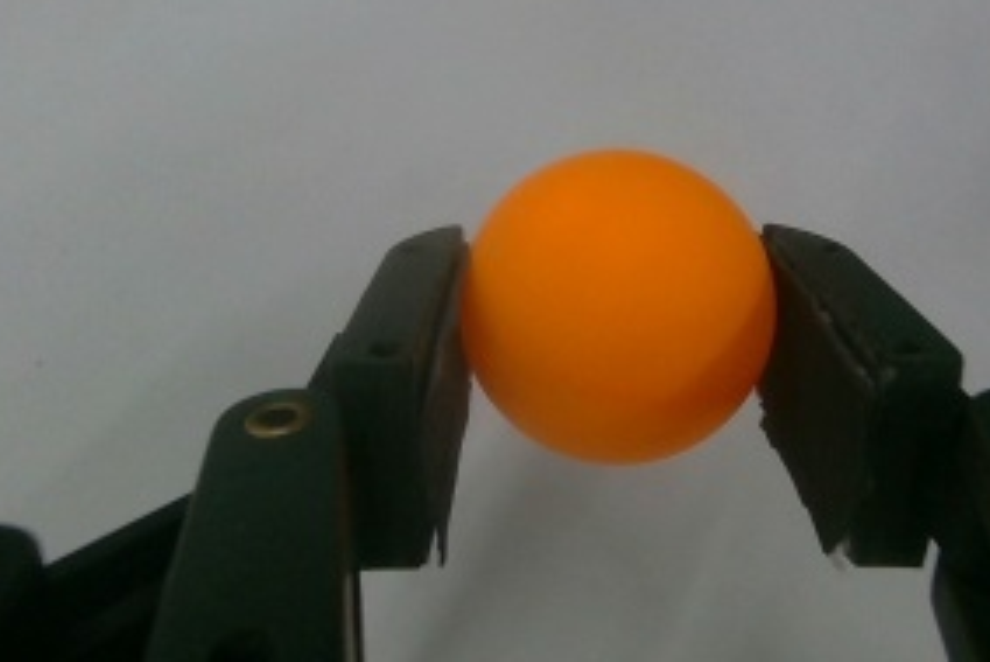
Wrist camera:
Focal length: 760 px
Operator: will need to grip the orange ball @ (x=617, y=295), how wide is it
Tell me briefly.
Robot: The width across the orange ball @ (x=617, y=295) works out to 3.4 centimeters.
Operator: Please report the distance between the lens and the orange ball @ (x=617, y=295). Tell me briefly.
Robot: Along the camera's viewing axis, the orange ball @ (x=617, y=295) is 7.1 centimeters out.
